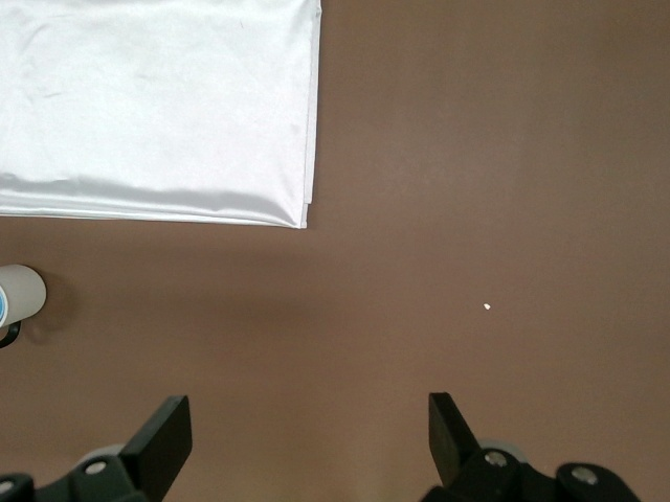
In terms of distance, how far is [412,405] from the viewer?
2.145 feet

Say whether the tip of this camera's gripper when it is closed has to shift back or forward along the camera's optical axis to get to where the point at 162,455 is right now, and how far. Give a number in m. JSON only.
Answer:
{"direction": "back", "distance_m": 0.039}

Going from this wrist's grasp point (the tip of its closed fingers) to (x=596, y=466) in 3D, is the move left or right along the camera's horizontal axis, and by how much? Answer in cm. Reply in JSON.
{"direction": "right", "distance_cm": 7.4}

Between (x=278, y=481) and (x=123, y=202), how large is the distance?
0.519m

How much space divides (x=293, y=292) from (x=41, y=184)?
0.423 m

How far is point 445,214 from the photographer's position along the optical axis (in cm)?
61.9

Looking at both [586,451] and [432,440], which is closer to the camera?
[432,440]

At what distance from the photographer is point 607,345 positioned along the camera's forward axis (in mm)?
638

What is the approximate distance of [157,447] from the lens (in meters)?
0.121

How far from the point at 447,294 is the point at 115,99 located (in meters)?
0.588

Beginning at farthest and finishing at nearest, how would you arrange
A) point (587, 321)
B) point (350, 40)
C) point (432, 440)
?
point (587, 321)
point (350, 40)
point (432, 440)

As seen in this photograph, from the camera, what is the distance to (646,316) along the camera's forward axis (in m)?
0.631

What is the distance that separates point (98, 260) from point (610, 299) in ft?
2.651

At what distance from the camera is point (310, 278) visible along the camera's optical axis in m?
0.634

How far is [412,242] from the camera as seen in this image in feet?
2.050

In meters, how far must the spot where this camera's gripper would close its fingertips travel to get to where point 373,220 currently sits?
0.476

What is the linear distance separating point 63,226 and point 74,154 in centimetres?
11.4

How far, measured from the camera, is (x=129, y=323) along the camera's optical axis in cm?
64.8

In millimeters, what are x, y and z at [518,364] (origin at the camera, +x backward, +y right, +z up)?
(-644, 290, -179)

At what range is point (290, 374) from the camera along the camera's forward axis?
0.652 m

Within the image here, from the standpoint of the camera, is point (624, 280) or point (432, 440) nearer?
point (432, 440)

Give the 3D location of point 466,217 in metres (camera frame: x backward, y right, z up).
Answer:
(-0.619, 0.197, 0.055)

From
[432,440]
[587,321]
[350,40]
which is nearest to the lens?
[432,440]

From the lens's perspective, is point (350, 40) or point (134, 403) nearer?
point (350, 40)

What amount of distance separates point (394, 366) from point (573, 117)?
466mm

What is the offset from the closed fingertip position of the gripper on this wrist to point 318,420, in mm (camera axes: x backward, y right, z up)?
(-496, -20, -215)

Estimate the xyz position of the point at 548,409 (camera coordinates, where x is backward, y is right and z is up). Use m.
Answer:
(-0.651, 0.342, -0.255)
